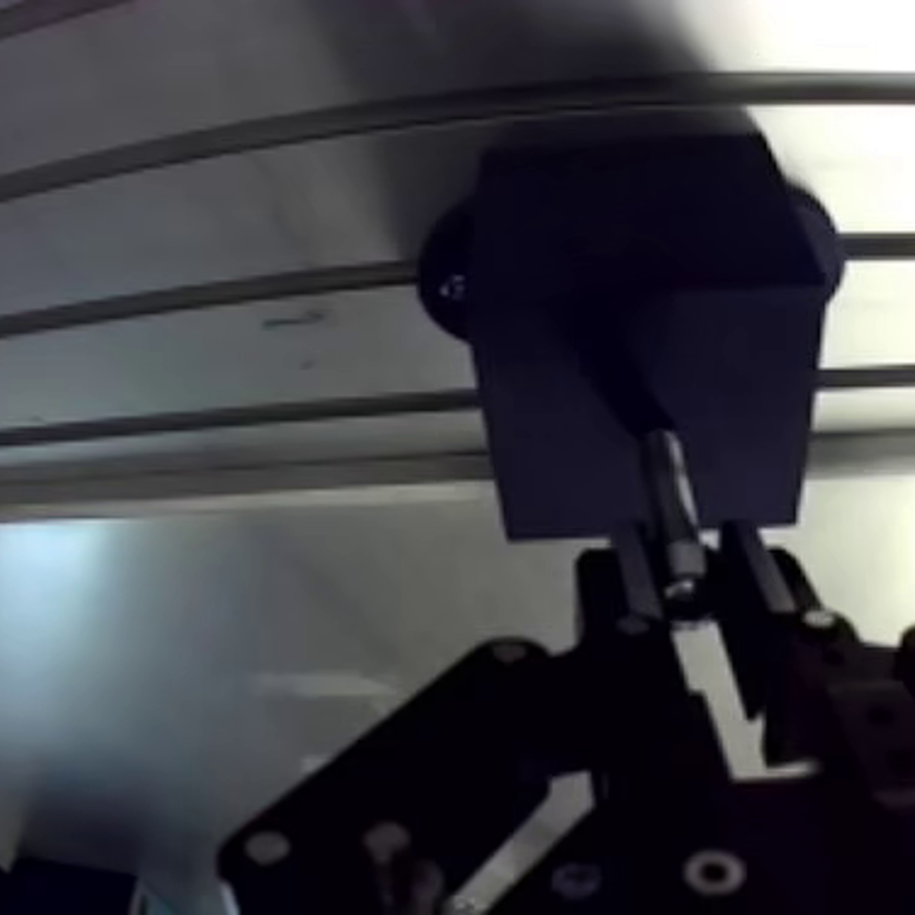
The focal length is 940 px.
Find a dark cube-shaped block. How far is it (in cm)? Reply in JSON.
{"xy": [636, 317], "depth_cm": 18.7}
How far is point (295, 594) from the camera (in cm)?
36.2
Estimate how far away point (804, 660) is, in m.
0.127
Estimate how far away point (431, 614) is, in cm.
36.9
